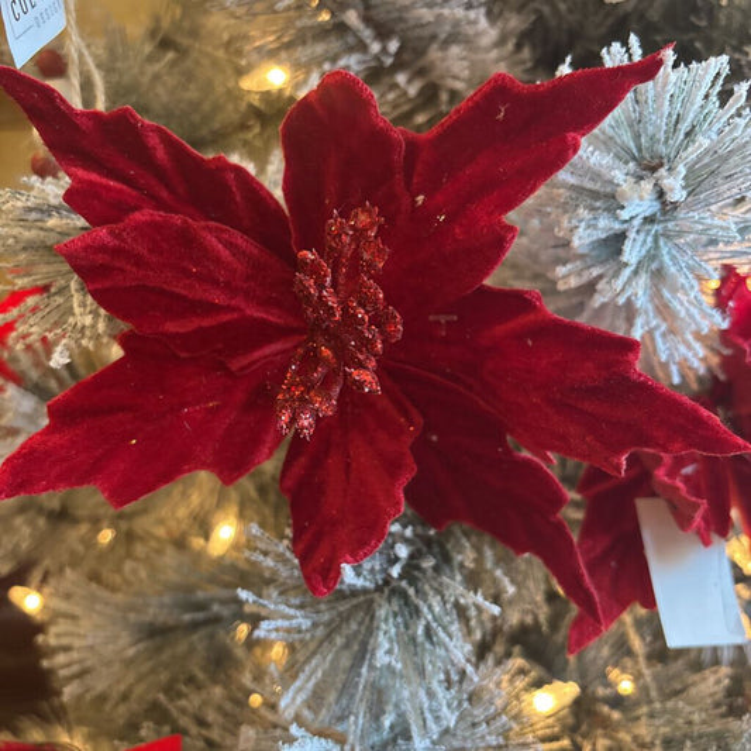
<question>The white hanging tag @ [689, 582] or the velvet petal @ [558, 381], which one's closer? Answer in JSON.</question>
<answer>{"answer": "velvet petal"}</answer>
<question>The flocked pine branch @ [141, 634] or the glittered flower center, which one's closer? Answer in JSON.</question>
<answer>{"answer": "glittered flower center"}</answer>
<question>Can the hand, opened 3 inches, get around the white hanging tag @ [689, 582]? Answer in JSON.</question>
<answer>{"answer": true}</answer>
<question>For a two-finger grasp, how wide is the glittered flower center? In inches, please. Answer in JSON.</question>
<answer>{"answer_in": 1.3}</answer>
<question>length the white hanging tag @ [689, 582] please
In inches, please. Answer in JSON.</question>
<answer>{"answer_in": 2.5}</answer>
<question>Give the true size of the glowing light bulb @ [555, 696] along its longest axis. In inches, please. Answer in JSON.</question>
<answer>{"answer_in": 0.8}</answer>
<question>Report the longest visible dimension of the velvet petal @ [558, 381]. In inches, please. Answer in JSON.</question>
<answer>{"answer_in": 4.8}</answer>
